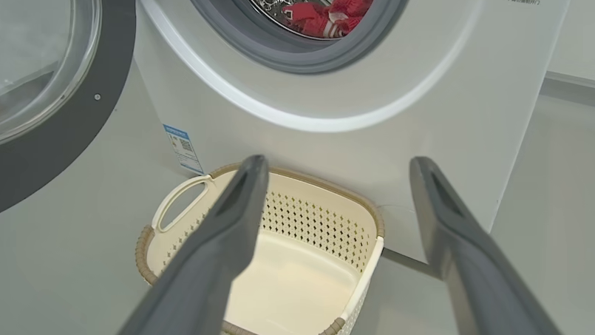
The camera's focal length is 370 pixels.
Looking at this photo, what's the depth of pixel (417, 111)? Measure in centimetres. 36.1 cm
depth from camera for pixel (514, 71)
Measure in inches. 11.3 in
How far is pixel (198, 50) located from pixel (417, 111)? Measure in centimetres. 31.1 cm
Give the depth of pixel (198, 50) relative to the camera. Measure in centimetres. 50.0 cm
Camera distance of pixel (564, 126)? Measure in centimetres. 74.4 cm
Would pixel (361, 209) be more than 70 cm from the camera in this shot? No
